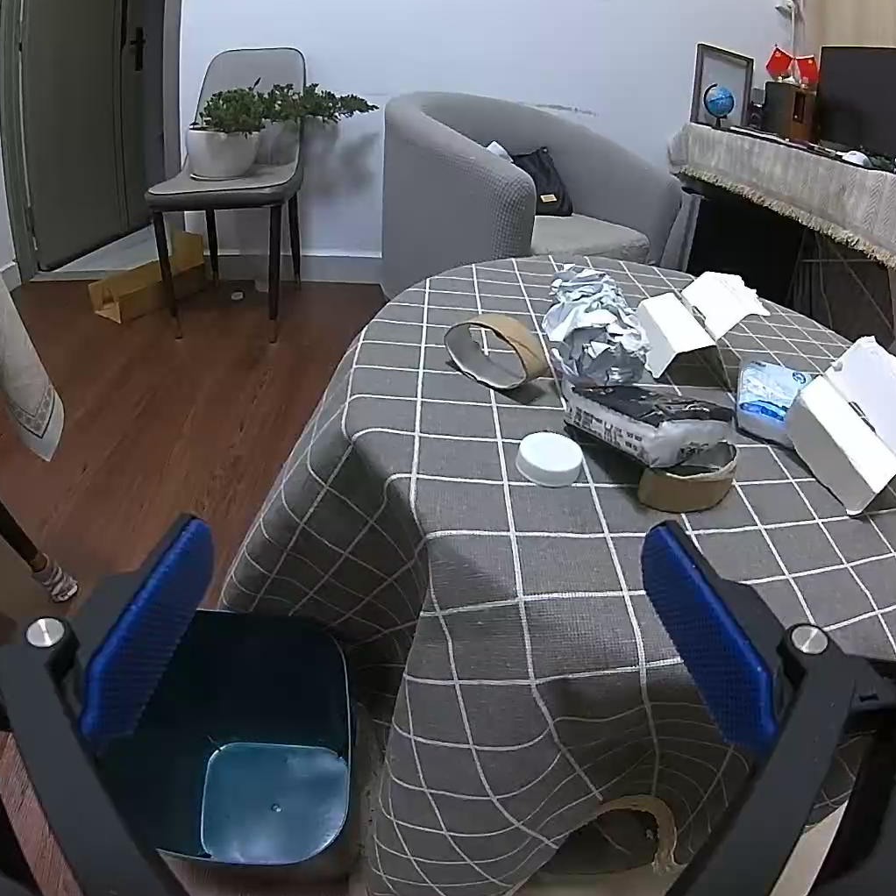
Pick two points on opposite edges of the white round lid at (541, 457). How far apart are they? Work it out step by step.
Physical size ≈ 3.0 cm
Endpoints: (517, 452), (581, 466)
Apparent size = sqrt((581 - 517)^2 + (466 - 452)^2) = 66 px
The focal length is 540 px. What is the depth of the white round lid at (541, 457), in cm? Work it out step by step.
Depth = focal length * physical size / apparent size = 540 * 3.0 / 66 = 24.5 cm
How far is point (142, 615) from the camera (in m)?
0.073
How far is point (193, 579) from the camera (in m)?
0.096
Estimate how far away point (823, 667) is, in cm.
5.4
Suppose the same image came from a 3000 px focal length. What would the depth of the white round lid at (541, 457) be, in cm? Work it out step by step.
Depth = focal length * physical size / apparent size = 3000 * 3.0 / 66 = 136.4 cm
